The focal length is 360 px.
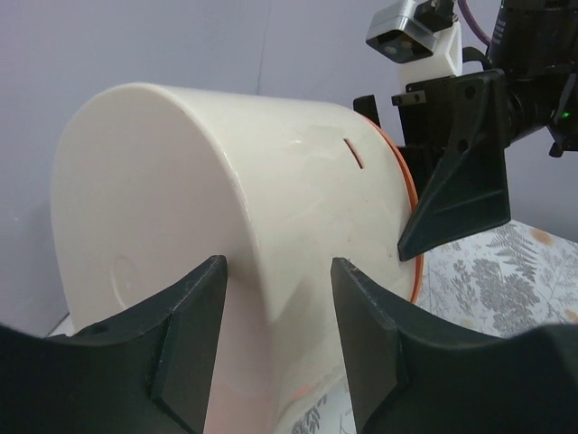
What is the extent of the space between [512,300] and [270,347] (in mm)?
523

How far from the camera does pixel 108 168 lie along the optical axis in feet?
0.617

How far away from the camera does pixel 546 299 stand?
54.1 centimetres

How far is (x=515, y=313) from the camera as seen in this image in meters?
0.510

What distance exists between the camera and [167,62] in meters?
0.411

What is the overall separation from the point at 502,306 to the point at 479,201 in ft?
1.190

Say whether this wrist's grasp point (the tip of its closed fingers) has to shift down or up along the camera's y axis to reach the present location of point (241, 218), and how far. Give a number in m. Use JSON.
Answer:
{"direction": "up", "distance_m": 0.019}

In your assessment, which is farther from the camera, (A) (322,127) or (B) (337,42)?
(B) (337,42)

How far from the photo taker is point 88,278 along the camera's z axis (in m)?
0.235

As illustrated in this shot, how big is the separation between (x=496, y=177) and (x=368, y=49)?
0.470 m

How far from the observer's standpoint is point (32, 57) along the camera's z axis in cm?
25.5

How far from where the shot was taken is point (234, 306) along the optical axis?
0.155m

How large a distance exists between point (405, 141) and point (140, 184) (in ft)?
0.771

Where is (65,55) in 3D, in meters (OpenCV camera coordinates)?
(-0.172, -0.131, 0.278)

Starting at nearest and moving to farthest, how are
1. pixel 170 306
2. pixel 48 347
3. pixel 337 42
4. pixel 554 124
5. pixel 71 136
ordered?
pixel 48 347 → pixel 170 306 → pixel 71 136 → pixel 554 124 → pixel 337 42

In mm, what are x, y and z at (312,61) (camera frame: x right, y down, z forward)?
(57, -298, 665)

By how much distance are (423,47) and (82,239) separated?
27.0 cm

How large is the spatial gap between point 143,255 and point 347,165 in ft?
0.404

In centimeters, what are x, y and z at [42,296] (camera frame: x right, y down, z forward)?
(-24.6, 7.8, 36.0)

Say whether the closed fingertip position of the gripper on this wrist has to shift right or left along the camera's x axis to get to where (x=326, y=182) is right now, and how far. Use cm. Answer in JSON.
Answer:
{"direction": "right", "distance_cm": 2.4}

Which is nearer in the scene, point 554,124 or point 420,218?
point 420,218

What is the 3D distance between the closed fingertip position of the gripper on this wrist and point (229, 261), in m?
0.021

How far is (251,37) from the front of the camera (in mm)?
608

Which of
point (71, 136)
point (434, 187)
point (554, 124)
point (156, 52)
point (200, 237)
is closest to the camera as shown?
point (200, 237)

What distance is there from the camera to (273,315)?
0.475 ft

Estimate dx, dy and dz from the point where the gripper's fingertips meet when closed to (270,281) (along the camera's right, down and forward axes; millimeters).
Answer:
(-3, 7, -6)

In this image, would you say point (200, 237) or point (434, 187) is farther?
point (434, 187)
